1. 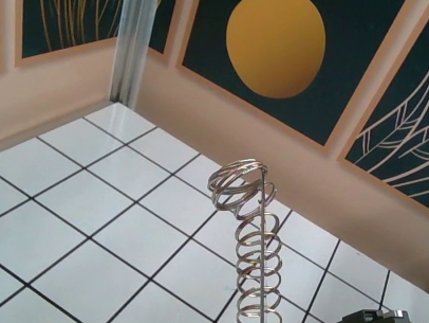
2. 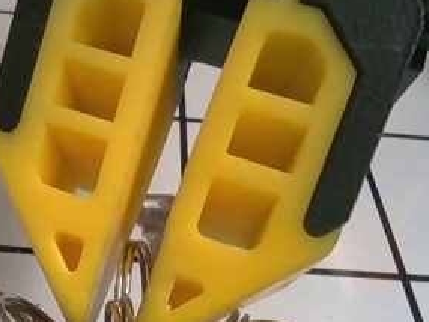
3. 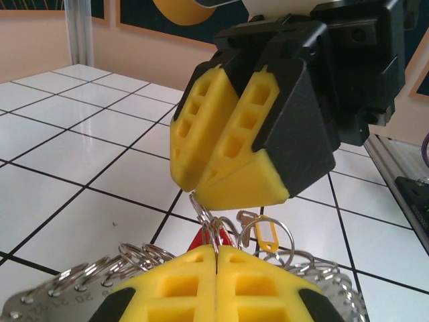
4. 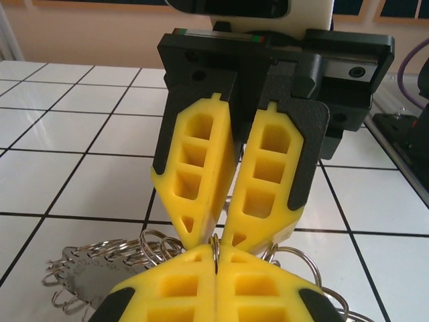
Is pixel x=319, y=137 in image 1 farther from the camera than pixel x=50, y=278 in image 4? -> yes
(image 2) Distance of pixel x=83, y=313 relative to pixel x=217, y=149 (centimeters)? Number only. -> 3.4
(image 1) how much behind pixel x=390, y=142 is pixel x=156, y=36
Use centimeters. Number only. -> 14.4
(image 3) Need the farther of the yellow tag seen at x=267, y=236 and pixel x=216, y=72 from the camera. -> yellow tag seen at x=267, y=236
